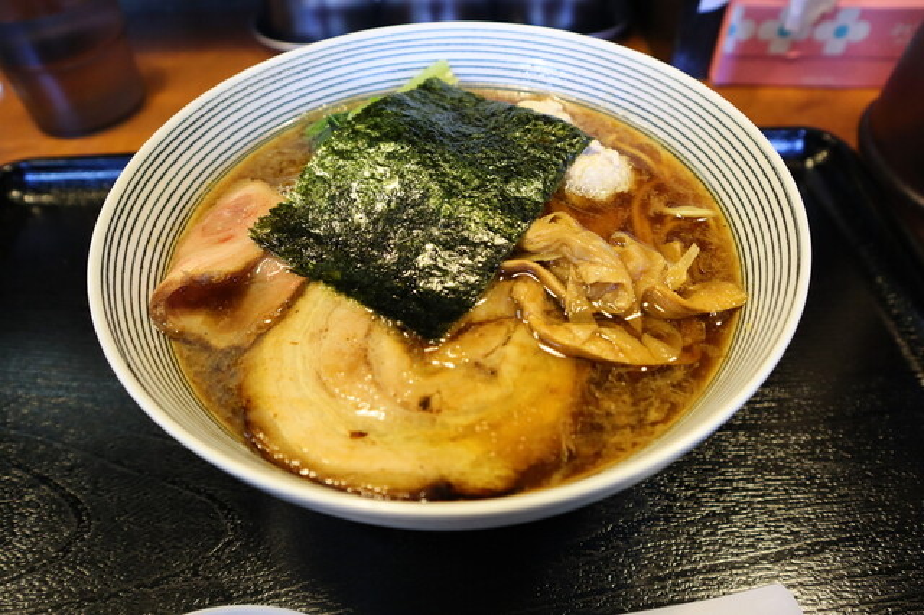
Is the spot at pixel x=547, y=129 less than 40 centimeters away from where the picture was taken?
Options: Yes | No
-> Yes
